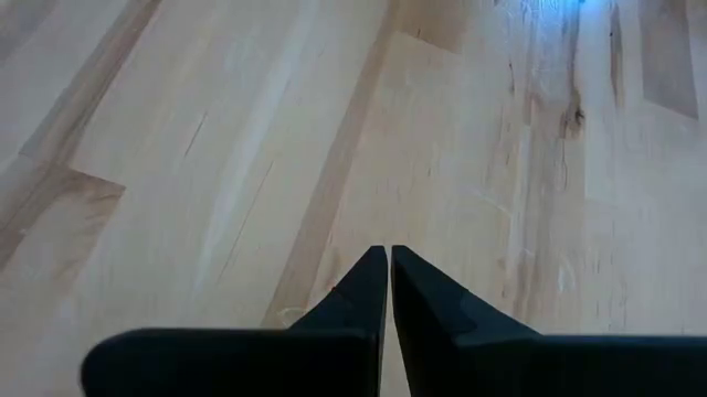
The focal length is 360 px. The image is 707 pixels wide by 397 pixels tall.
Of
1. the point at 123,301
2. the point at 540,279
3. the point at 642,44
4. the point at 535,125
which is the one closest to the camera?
the point at 123,301

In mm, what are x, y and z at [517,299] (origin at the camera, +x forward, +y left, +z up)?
(170, -77, -46)

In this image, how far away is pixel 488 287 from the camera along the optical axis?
0.553 ft

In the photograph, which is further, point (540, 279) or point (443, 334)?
point (540, 279)

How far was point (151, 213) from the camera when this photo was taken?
14.6 cm

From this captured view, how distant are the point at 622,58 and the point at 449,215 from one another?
0.191 meters

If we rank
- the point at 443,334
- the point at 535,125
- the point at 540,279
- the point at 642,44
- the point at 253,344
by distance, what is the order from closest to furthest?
the point at 253,344 → the point at 443,334 → the point at 540,279 → the point at 535,125 → the point at 642,44

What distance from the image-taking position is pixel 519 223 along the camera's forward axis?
7.25 inches

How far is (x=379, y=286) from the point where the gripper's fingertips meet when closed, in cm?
3.4

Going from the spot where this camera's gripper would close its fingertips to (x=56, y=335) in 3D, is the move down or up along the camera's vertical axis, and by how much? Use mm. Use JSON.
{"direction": "down", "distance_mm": 28}

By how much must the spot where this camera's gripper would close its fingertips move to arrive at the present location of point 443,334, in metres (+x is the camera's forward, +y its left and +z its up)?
(-0.048, -0.005, -0.003)

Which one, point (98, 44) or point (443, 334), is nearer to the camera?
point (443, 334)

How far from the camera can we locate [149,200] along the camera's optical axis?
0.484 feet

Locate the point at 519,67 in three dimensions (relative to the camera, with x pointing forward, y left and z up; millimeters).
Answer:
(221, -102, 85)

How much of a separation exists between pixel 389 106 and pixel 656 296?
17.4 cm

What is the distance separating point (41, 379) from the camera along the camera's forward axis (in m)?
0.121

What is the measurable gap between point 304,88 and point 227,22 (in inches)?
2.14

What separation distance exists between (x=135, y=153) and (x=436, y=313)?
146mm

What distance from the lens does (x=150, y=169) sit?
5.98 inches

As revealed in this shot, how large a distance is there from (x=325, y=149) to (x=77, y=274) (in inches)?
4.39

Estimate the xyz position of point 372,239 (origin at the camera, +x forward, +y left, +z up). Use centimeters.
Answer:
(16.3, -0.7, -1.6)

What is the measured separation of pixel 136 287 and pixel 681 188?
0.983 feet

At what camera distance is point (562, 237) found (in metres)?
0.187

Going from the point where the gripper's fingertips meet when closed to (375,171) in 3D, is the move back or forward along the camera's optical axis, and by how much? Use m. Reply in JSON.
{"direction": "forward", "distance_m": 0.066}

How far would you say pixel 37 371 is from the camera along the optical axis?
0.122 metres

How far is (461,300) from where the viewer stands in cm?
7.0

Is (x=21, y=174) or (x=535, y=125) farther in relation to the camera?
(x=535, y=125)
